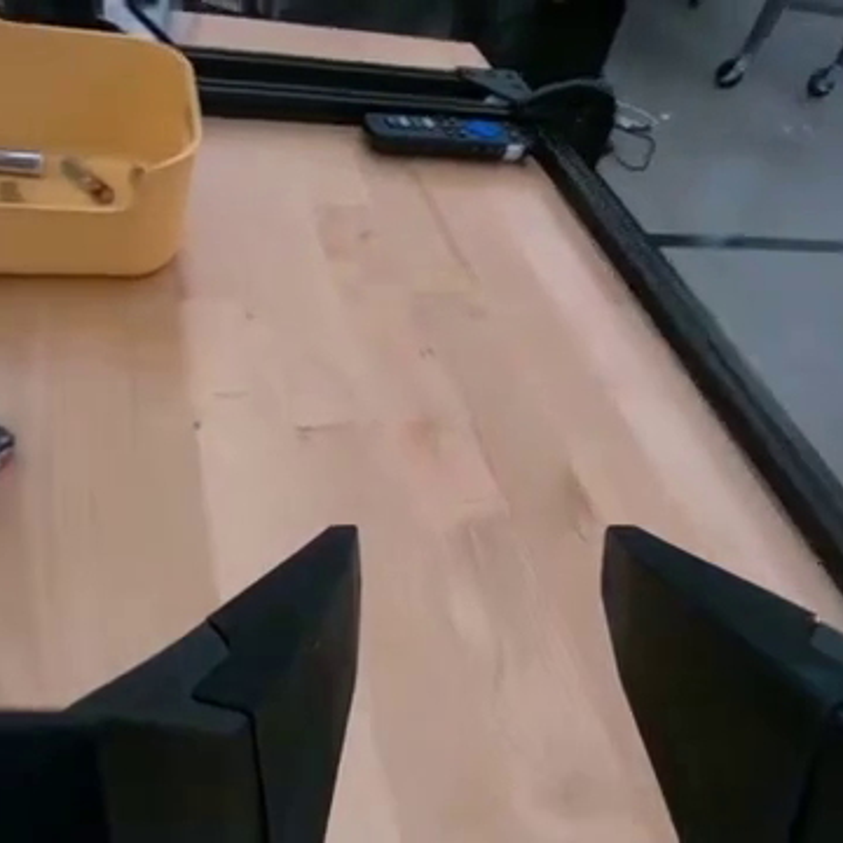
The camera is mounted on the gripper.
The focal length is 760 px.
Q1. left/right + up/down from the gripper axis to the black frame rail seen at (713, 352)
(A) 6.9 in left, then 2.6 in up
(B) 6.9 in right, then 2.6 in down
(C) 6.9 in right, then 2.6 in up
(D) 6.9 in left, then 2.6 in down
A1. (B)

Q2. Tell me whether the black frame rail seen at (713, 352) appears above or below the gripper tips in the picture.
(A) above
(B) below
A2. (A)

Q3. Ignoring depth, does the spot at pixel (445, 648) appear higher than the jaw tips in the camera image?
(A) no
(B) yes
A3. (A)

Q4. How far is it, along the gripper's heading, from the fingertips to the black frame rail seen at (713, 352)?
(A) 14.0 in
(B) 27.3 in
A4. (A)

